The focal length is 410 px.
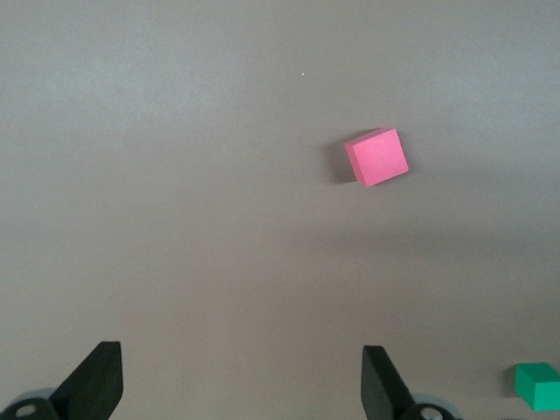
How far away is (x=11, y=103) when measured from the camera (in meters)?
0.568

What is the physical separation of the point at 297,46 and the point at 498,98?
0.956 feet

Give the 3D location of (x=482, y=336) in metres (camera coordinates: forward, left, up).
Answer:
(0.660, -0.325, -0.203)

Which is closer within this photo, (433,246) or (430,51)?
(430,51)

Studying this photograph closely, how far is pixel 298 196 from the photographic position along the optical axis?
1.987ft

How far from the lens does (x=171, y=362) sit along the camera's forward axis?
2.162 ft

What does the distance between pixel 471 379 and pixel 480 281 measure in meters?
0.173

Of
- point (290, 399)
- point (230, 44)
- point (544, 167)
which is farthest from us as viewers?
point (290, 399)

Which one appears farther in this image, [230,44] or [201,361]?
[201,361]

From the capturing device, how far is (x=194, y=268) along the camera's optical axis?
0.626m

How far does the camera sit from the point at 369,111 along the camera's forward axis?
0.582m

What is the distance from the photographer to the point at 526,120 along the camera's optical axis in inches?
23.21

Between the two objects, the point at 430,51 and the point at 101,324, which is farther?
the point at 101,324

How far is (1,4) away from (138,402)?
632mm

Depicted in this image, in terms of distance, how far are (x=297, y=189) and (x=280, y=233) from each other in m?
0.072

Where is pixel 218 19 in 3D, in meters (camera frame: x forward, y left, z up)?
(0.551, 0.083, 0.258)

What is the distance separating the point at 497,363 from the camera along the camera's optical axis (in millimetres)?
672

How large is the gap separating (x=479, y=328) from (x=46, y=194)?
702 mm

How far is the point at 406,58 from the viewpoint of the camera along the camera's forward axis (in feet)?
1.865

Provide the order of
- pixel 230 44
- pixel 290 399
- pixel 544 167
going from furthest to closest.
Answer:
pixel 290 399 → pixel 544 167 → pixel 230 44

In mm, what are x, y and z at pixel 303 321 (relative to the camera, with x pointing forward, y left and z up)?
(648, -36, -177)

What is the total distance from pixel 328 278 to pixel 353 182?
0.153m

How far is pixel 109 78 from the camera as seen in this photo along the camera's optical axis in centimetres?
56.4
